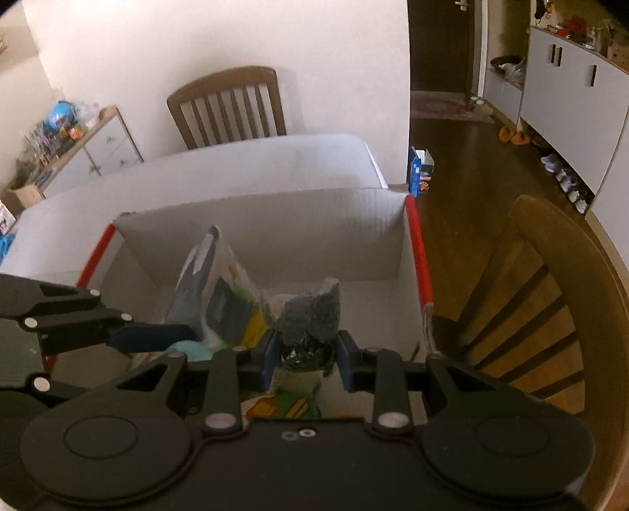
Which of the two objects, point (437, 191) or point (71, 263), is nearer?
point (71, 263)

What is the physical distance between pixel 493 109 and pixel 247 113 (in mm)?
2229

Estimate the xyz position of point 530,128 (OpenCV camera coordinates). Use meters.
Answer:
(1.751, -1.102, 1.602)

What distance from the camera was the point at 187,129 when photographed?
3.424ft

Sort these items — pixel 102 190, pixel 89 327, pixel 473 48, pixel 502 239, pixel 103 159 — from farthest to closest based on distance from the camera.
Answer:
pixel 473 48
pixel 103 159
pixel 102 190
pixel 502 239
pixel 89 327

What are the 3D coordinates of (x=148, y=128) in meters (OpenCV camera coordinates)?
(-0.748, -0.657, 1.112)

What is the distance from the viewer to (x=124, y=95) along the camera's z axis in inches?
37.72

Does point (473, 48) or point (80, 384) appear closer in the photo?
point (80, 384)

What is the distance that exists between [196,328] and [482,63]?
9.836ft

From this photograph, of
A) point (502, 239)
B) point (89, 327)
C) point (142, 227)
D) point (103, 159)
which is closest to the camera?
point (89, 327)

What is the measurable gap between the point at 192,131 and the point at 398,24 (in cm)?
93.9

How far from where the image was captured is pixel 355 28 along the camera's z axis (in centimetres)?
80.3

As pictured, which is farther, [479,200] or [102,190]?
[479,200]

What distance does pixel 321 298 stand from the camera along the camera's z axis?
143 mm

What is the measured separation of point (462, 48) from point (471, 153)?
50.59 inches

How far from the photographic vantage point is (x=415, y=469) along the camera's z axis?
4.2cm

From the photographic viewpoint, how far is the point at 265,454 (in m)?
0.048

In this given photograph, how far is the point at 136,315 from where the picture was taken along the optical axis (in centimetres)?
27.6

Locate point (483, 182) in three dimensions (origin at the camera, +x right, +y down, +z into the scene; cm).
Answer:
(104.5, -51.3, 146.8)

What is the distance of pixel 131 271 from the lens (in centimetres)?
27.1

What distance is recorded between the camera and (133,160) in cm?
117.1

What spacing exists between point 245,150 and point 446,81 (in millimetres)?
2688

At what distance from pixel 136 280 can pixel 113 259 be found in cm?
4.5
